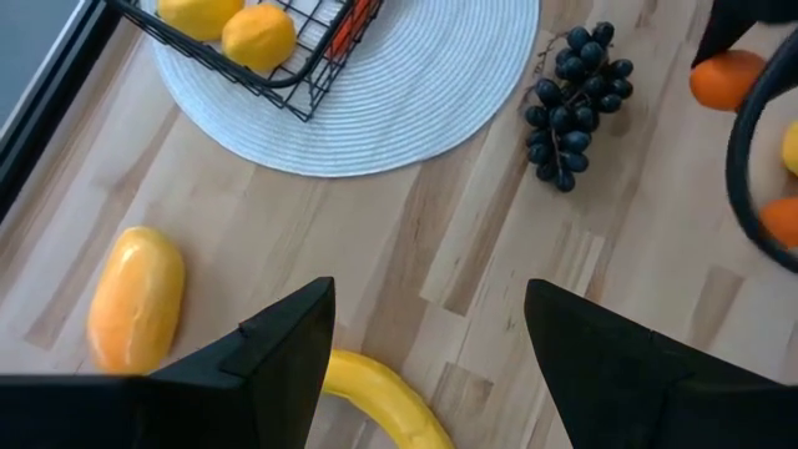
<question>If the orange located at x=725, y=75 got shoved away from the banana, would it move to the right from the camera's view?</question>
<answer>yes</answer>
<question>If a tracker's offset is estimated x minus true x (rightward positive), and it put the estimate on the orange located at x=725, y=75 when the truth was the lemon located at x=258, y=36, is the offset positive or negative?</question>
<answer>positive</answer>
<question>If the gripper is at the image centre, which way, right or left, must it move in the image to reach the lemon?</question>
<answer>left</answer>
